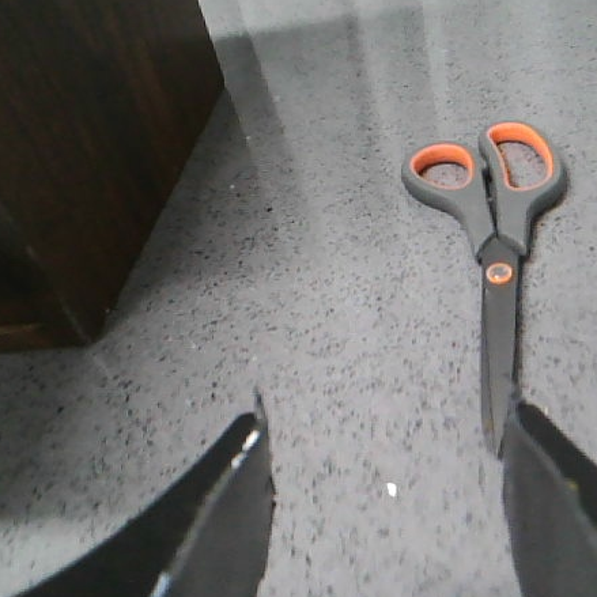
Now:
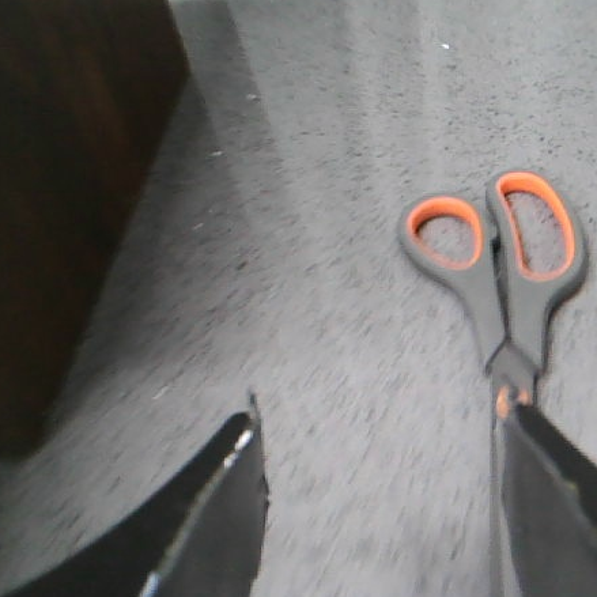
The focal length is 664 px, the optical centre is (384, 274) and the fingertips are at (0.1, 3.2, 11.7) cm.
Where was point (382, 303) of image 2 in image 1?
[390, 225]
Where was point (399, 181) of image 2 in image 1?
[404, 144]
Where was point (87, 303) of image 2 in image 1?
[140, 239]
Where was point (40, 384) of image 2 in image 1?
[102, 285]
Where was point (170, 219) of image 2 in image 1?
[208, 184]
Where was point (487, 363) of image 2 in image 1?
[478, 252]
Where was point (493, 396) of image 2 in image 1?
[484, 272]
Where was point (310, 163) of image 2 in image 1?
[327, 138]
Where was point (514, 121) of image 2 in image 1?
[504, 95]
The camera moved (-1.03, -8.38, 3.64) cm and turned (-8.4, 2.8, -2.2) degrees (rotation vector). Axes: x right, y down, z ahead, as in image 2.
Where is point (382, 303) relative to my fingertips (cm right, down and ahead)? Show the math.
In image 1: (390, 225)
Lens distortion: small
Corrected for the turn = (390, 225) rotated by (8.4, -2.8, 2.2) degrees = (361, 125)
Shift in y = 125 - 303 = -178 px
Pixels from centre = 125 - 274 = -149 px
Depth = (focal length · move down - pixels from centre · move ahead) / shift = (664 · (-8.38) - (-149) · 3.64) / (-178) = (-5564.32 - (-542.36)) / (-178) = -5021.96 / (-178) = 28.2 cm
Right of the camera = (x - centre x) · depth / focal length = (382 - 384) · 28.2 / 664 = -0.1 cm
Down from the camera = (y - centre y) · depth / focal length = (303 - 274) · 28.2 / 664 = 1.2 cm
Offset = (right, down, depth) - fingertips = (-0.1, 1.2, 28.2) - (0.1, 3.2, 11.7) = (-0.2, -2.0, 16.5) cm
Between the fingers? no
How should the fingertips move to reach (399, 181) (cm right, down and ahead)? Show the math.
In image 1: (404, 144)
Lens distortion: small
Corrected for the turn = (404, 144) rotated by (8.4, -2.8, 2.2) degrees = (379, 40)
Shift in y = 40 - 181 = -141 px
Pixels from centre = 40 - 274 = -234 px
Depth = (focal length · move down - pixels from centre · move ahead) / shift = (664 · (-8.38) - (-234) · 3.64) / (-141) = (-5564.32 - (-851.76)) / (-141) = -4712.56 / (-141) = 33.4 cm
Right of the camera = (x - centre x) · depth / focal length = (399 - 384) · 33.4 / 664 = 0.8 cm
Down from the camera = (y - centre y) · depth / focal length = (181 - 274) · 33.4 / 664 = -4.7 cm
Offset = (right, down, depth) - fingertips = (0.8, -4.7, 33.4) - (0.1, 3.2, 11.7) = (0.7, -7.9, 21.7) cm
Between the fingers? no
